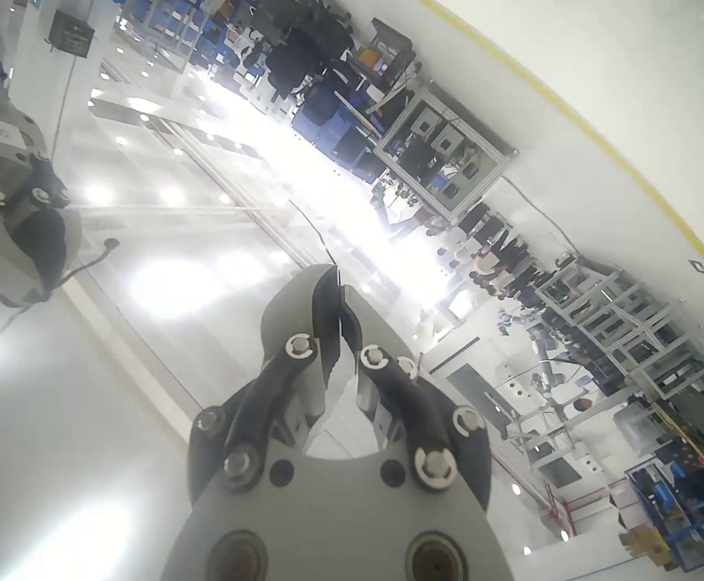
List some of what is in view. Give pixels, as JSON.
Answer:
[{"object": "small knob", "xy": [111, 242]}]

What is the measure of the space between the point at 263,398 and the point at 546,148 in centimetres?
281.7

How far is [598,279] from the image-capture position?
2.952 metres

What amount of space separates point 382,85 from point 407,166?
87.3 cm

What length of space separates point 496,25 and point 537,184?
120.61 inches

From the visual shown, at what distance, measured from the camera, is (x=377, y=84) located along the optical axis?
2447mm

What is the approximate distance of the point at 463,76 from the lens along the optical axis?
6.780 feet

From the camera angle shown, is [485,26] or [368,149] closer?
[485,26]

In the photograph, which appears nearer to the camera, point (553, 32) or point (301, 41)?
point (553, 32)

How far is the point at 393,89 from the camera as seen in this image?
2.552 metres

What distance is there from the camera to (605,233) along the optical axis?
234.2 centimetres

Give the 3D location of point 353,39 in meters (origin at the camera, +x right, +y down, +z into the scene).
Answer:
(0.134, -2.956, 2.955)

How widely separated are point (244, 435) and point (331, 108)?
4.296 meters

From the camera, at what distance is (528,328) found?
134.91 inches

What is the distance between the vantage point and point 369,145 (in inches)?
117.17

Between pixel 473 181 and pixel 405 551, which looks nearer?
pixel 405 551

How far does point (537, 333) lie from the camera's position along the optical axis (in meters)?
3.264

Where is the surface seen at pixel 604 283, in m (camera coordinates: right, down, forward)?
(2.909, -0.079, 2.754)
